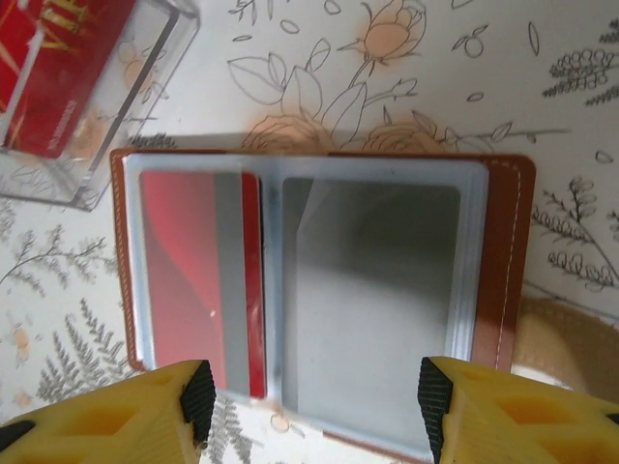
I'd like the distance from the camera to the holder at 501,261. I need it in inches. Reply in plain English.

About 4 inches.

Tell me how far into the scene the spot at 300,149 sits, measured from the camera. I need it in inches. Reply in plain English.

About 5 inches.

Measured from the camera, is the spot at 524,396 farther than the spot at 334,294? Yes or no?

No.

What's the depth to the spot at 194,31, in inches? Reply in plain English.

6 inches from the camera.

